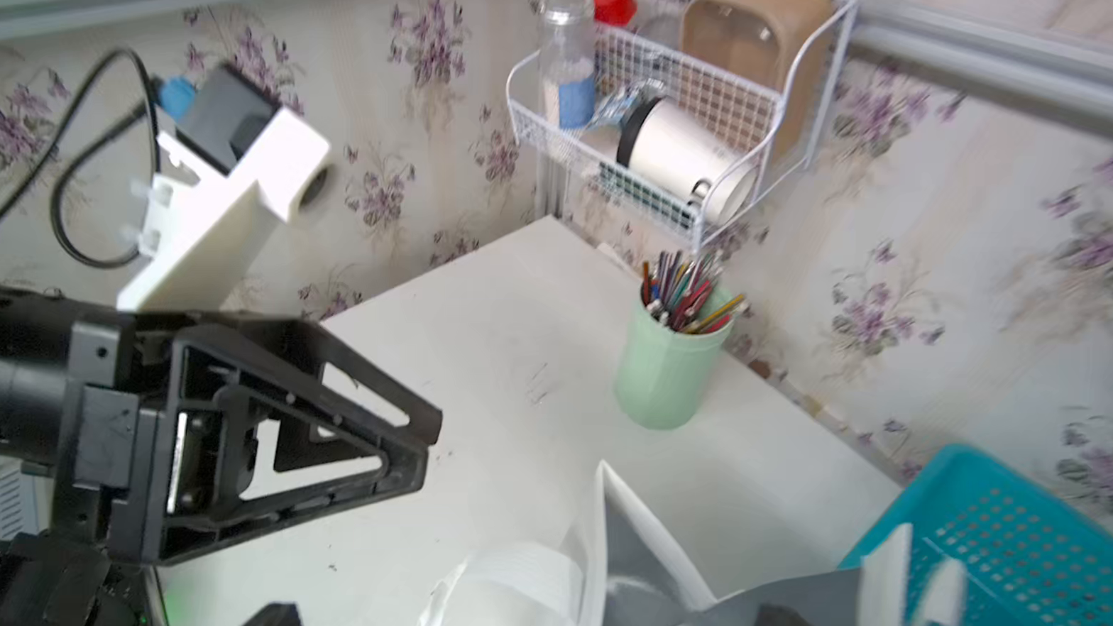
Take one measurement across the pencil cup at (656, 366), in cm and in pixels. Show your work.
Actual size ≈ 9.6 cm
Opposite edges: (621, 357), (707, 380)
Size in the image = sqrt((707 - 621)^2 + (380 - 357)^2) = 89 px
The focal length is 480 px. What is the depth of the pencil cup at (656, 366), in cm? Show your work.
Depth = focal length * actual size / size in the image = 480 * 9.6 / 89 = 51.8 cm
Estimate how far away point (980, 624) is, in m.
0.457
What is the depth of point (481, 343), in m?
0.682
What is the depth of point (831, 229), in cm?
55.1
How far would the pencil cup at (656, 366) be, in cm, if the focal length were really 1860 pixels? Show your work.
Depth = focal length * actual size / size in the image = 1860 * 9.6 / 89 = 200.6 cm
